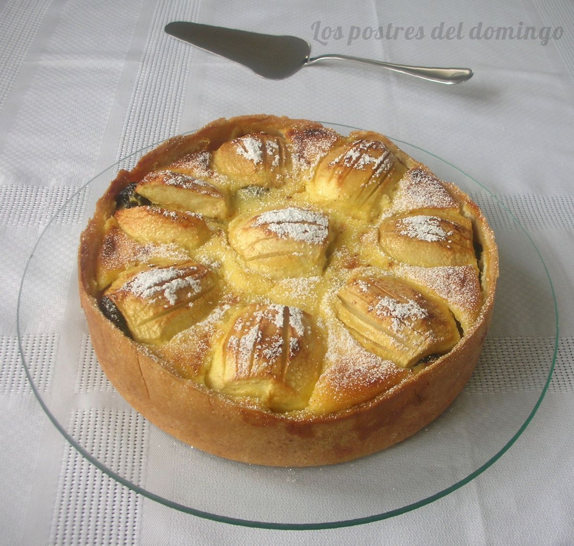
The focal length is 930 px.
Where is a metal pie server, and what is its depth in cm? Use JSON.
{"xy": [287, 52], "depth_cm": 84.7}
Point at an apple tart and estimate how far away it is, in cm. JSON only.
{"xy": [285, 289], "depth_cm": 54.4}
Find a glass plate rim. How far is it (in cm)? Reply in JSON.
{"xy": [293, 526], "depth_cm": 48.4}
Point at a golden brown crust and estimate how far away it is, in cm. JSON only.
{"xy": [328, 402], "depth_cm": 49.8}
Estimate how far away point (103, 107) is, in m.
0.789
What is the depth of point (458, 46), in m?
0.891
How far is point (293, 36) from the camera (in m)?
0.857
